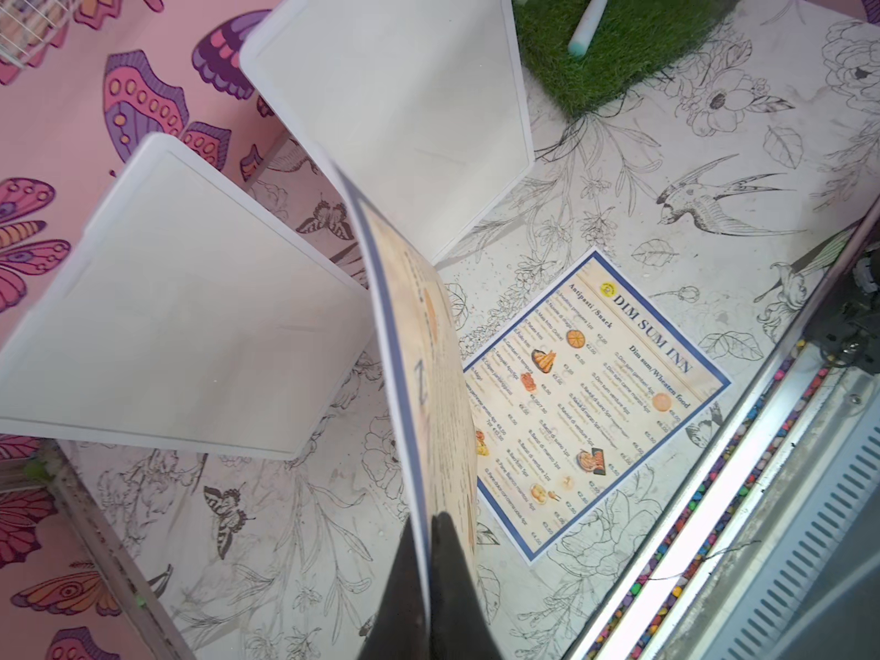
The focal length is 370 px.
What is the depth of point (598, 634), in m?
0.39
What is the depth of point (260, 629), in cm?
46.3
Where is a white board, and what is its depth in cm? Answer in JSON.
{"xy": [190, 340], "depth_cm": 33.2}
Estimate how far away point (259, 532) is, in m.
0.49
